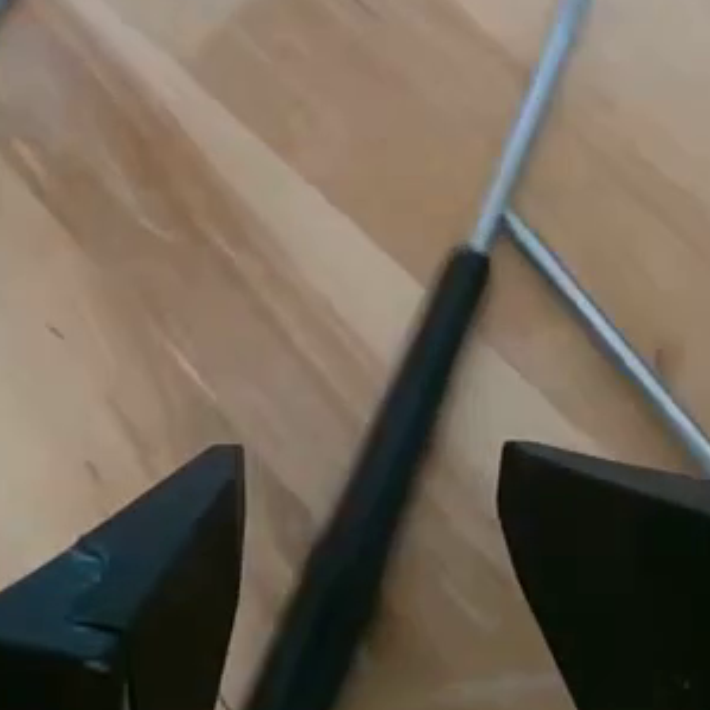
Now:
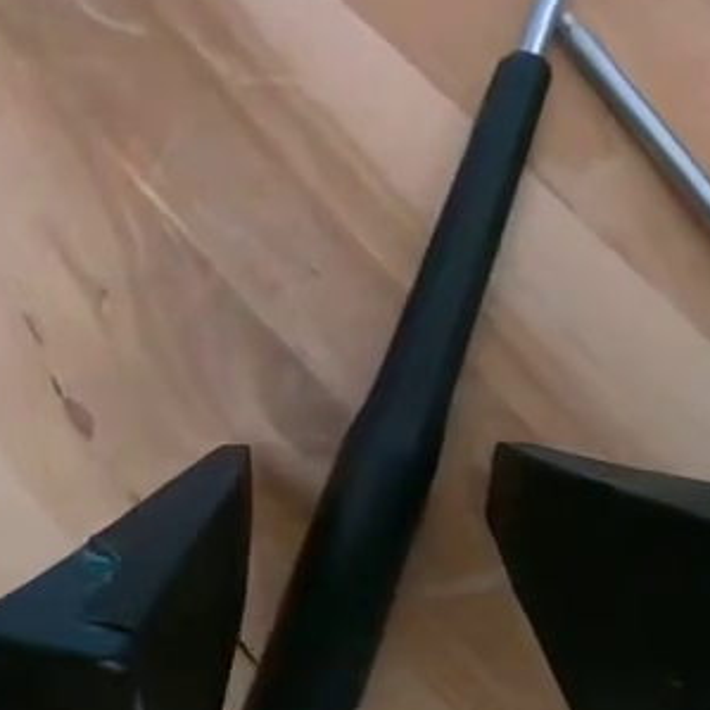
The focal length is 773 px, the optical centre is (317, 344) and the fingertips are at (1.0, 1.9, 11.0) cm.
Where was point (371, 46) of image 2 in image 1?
[360, 246]
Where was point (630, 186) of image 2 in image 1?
[568, 352]
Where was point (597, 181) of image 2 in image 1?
[539, 349]
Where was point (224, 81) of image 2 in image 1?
[245, 276]
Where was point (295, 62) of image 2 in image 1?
[301, 261]
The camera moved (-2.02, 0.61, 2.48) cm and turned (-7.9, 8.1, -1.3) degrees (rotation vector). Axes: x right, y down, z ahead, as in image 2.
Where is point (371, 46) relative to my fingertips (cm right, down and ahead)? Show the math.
Match in image 1: (360, 246)
Lens distortion: small
Corrected for the turn = (360, 246) rotated by (7.9, -8.1, 1.3) degrees = (254, 134)
Disparity in x = 254 - 371 = -117 px
Pixels from centre = 254 - 317 = -63 px
Depth = (focal length * move right - pixels from centre * move ahead) / disparity = (773 * (-2.02) - (-63) * 2.48) / (-117) = (-1561.46 - (-156.24)) / (-117) = -1405.22 / (-117) = 12.0 cm
Right of the camera = (x - centre x) * depth / focal length = (371 - 317) * 12.0 / 773 = 0.8 cm
Down from the camera = (y - centre y) * depth / focal length = (46 - 344) * 12.0 / 773 = -4.6 cm
From the fingertips = (right, down, depth) - fingertips = (0.8, -4.6, 12.0) - (1.0, 1.9, 11.0) = (-0.2, -6.5, 1.0) cm
Is that point where the fingertips would close? no
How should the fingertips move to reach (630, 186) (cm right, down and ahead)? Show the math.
Match in image 1: (568, 352)
Lens distortion: small
Corrected for the turn = (568, 352) rotated by (7.9, -8.1, 1.3) degrees = (454, 251)
Disparity in x = 454 - 630 = -176 px
Pixels from centre = 454 - 317 = 137 px
Depth = (focal length * move right - pixels from centre * move ahead) / disparity = (773 * (-2.02) - 137 * 2.48) / (-176) = (-1561.46 - 339.76) / (-176) = -1901.22 / (-176) = 10.8 cm
Right of the camera = (x - centre x) * depth / focal length = (630 - 317) * 10.8 / 773 = 4.4 cm
Down from the camera = (y - centre y) * depth / focal length = (186 - 344) * 10.8 / 773 = -2.2 cm
From the fingertips = (right, down, depth) - fingertips = (4.4, -2.2, 10.8) - (1.0, 1.9, 11.0) = (3.4, -4.1, -0.2) cm
Is that point where the fingertips would close? no
